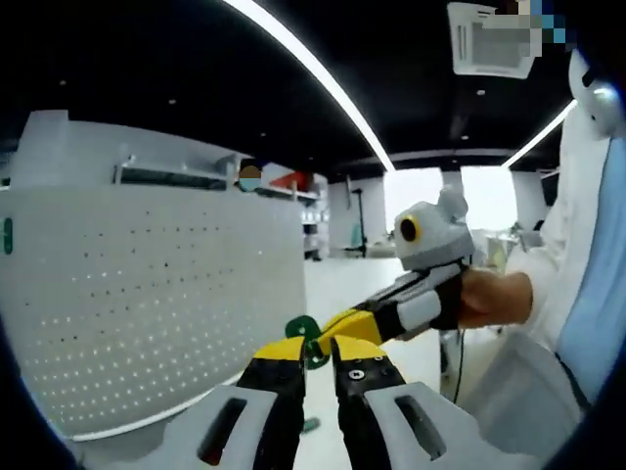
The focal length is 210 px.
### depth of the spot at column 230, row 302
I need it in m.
0.348 meters.

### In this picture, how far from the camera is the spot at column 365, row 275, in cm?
125.9 centimeters.

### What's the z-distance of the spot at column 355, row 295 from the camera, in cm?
89.1 centimeters.

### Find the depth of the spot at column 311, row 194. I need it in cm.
452.9 centimeters.

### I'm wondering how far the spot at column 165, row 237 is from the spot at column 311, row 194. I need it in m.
4.398 meters.

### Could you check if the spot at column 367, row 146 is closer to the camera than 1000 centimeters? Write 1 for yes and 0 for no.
1

